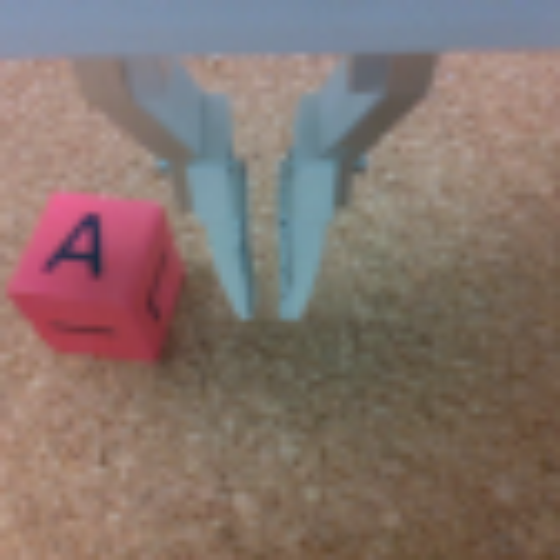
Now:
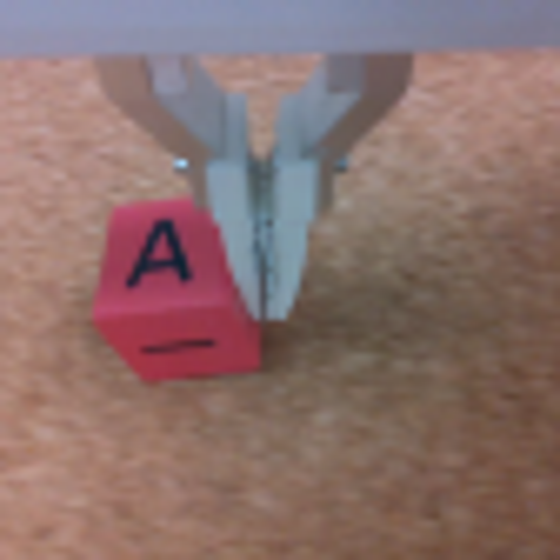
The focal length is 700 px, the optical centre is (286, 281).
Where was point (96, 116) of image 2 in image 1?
out of view
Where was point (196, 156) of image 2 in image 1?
moved
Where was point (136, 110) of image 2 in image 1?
moved
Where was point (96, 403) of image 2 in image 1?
out of view
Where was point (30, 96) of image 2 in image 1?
out of view
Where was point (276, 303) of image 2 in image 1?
moved
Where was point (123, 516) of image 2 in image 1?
out of view
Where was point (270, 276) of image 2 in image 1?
moved
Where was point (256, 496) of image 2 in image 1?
out of view
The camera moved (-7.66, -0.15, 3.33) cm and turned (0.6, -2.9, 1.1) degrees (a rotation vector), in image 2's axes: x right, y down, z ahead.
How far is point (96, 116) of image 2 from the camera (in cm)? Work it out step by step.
Same point in image 1: out of view, so can't triangulate
Estimated depth ≈ 26.1 cm
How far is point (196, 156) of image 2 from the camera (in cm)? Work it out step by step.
Same point in image 1: it moved, so can't triangulate
Estimated depth ≈ 14.8 cm
